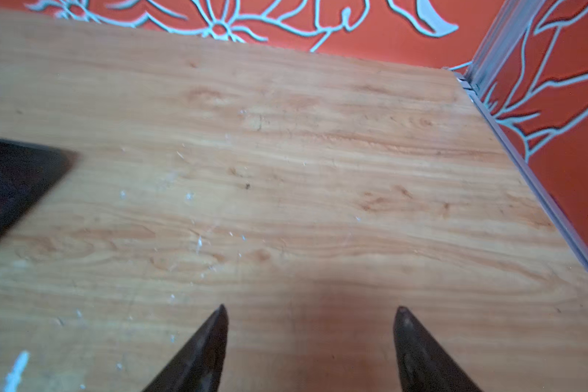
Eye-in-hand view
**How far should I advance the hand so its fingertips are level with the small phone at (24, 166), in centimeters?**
Approximately 12 cm

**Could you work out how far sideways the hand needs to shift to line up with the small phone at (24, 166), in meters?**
Left by 0.23 m

